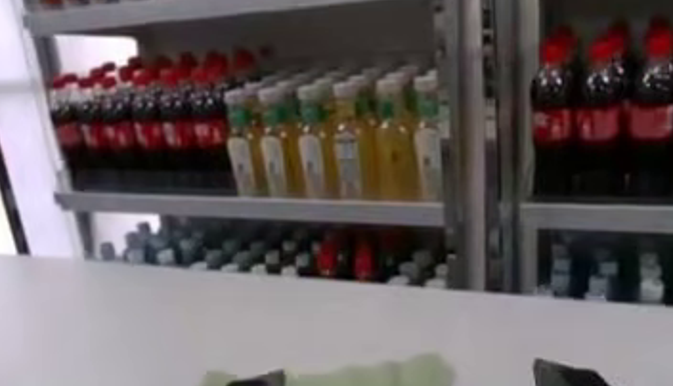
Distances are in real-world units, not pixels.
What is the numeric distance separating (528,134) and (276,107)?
439 millimetres

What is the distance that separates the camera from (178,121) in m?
1.23

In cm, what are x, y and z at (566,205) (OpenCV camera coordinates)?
(34.3, 1.8, 91.6)

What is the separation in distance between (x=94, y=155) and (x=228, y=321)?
35.86 inches

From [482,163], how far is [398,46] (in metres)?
0.52

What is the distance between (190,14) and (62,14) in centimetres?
32.0

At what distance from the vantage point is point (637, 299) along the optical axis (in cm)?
95.4

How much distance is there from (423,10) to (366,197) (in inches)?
17.25

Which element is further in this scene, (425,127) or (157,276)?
(425,127)

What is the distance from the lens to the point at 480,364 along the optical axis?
426mm

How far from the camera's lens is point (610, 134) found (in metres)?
0.89

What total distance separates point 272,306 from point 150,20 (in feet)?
2.68

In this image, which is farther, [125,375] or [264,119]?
[264,119]

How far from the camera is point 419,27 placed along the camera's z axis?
1.30 meters

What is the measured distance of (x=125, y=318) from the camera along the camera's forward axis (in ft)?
1.89

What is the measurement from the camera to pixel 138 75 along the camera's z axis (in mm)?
1279

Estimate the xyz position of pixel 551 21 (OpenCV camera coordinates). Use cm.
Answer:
(40.2, -31.8, 117.3)

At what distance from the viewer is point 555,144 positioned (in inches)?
36.41

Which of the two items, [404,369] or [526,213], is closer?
[404,369]

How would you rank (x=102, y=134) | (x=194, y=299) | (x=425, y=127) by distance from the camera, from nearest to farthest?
(x=194, y=299), (x=425, y=127), (x=102, y=134)

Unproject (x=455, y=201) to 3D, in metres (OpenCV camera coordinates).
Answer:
(0.177, 0.013, 0.924)

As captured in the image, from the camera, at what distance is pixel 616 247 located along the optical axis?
109.0 centimetres

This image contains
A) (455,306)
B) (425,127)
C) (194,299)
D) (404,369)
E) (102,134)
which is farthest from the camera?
(102,134)
